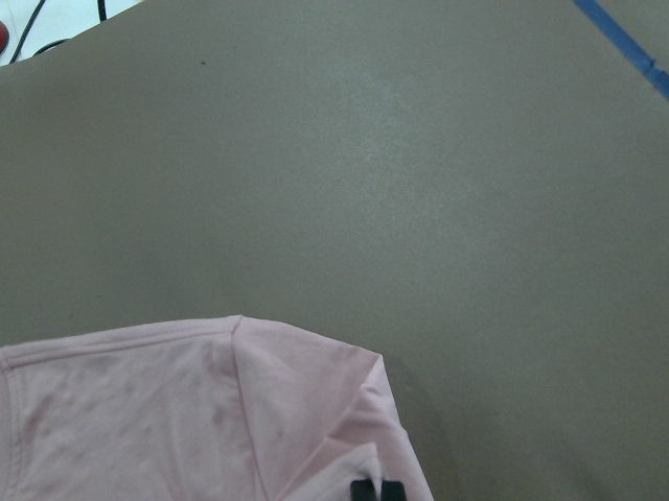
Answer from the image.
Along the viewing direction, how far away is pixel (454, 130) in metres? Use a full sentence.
The distance from the camera to pixel (454, 130) comes out to 0.264 m.

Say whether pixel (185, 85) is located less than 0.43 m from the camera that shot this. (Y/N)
Y.

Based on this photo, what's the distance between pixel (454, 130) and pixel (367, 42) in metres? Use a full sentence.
The Euclidean distance from pixel (454, 130) to pixel (367, 42) measures 0.083 m.

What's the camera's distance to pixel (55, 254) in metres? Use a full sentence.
From the lens, pixel (55, 254) is about 0.278 m away.

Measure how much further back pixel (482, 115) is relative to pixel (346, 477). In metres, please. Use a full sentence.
The camera's distance to pixel (482, 115) is greater than its distance to pixel (346, 477) by 0.085 m.

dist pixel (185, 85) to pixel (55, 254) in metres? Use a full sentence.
The distance from pixel (185, 85) to pixel (55, 254) is 0.129 m.

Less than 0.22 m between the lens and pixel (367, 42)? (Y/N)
N.

